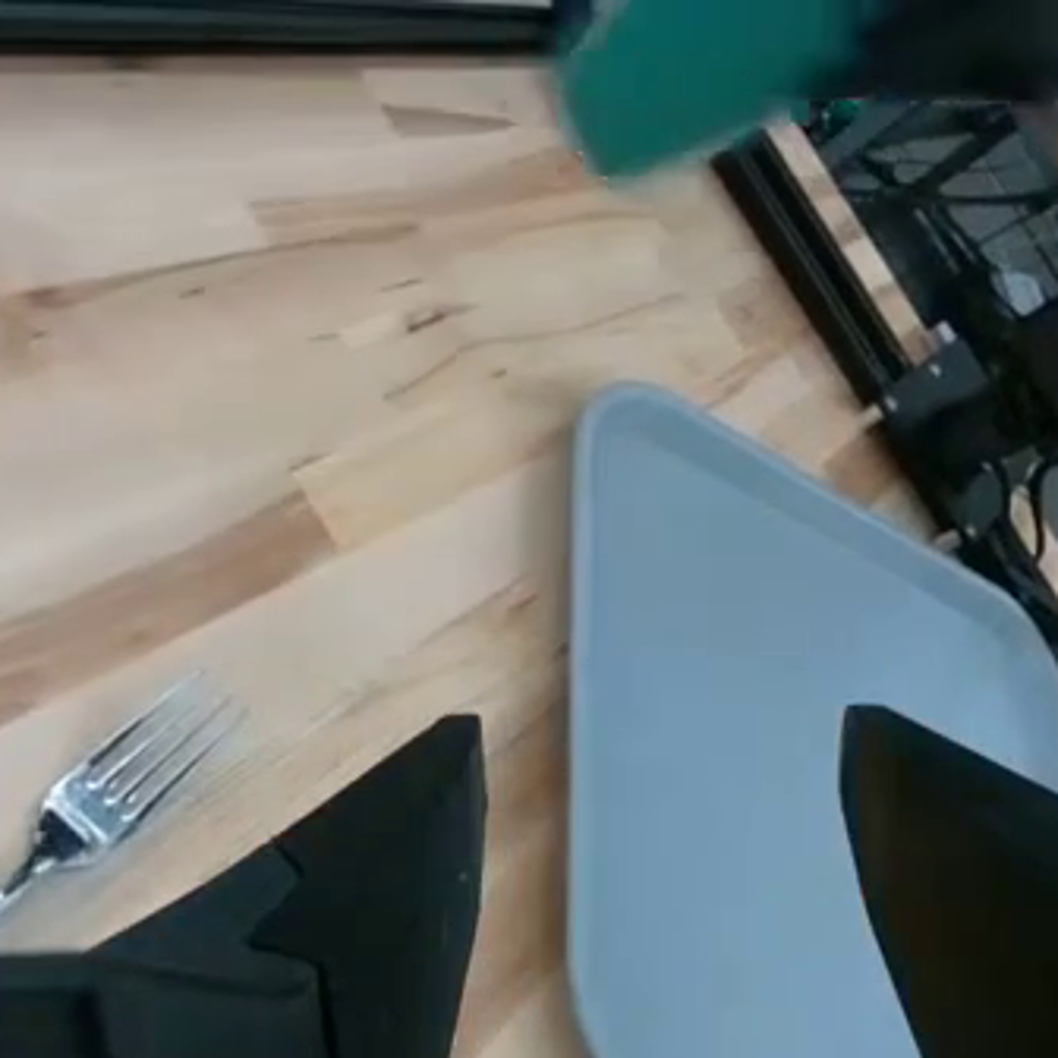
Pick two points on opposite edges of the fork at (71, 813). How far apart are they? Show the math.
Real size ≈ 2.4 cm
Endpoints: (49, 791), (106, 849)
Size in the image = √((106 − 49)² + (849 − 791)²) = 81 px
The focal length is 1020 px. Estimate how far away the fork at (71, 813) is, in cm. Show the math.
Distance = focal length × real size ÷ size in the image = 1020 × 2.4 ÷ 81 = 30.2 cm
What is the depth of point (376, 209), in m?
0.49
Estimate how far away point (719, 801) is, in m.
0.48
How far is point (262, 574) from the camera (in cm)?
37.3
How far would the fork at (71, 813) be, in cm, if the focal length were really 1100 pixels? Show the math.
Distance = focal length × real size ÷ size in the image = 1100 × 2.4 ÷ 81 = 32.6 cm
